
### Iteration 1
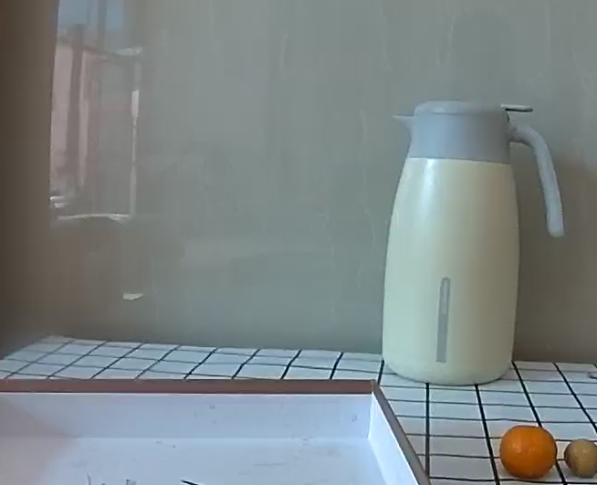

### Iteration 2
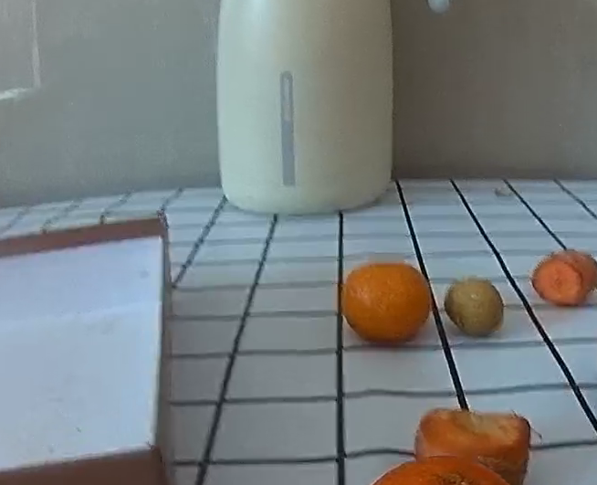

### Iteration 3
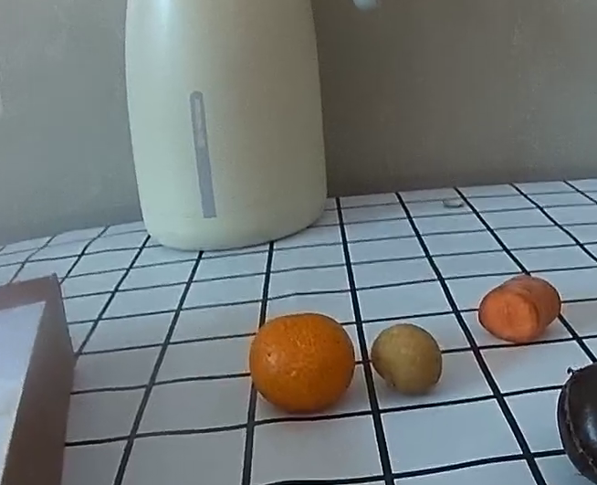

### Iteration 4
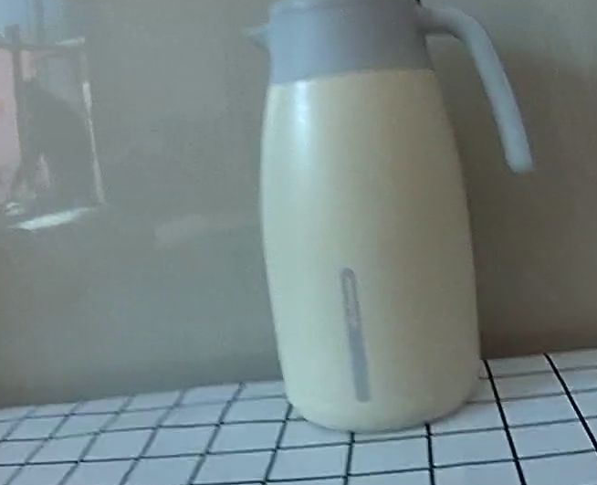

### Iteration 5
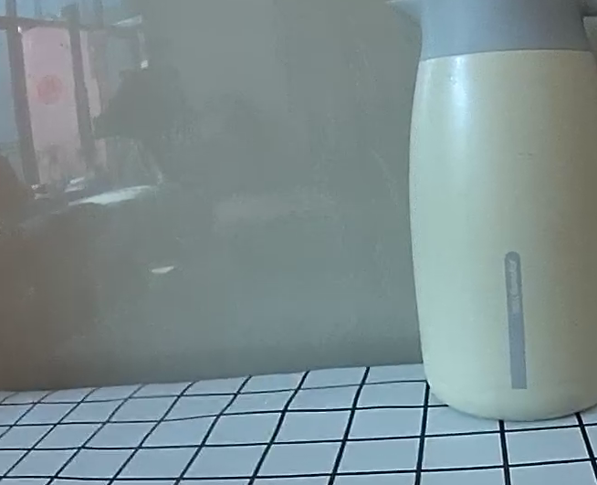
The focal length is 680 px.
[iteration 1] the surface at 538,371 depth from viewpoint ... 0.671 meters.
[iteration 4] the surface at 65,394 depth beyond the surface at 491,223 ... 0.079 meters.
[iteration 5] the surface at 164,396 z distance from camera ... 0.510 meters.
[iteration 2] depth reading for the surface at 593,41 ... 0.562 meters.
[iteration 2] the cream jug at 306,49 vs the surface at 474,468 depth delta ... 0.335 meters.
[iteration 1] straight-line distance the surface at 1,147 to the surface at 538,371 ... 0.726 meters.
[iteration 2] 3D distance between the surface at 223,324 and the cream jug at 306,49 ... 0.217 meters.
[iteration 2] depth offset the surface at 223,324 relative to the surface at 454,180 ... -0.253 meters.
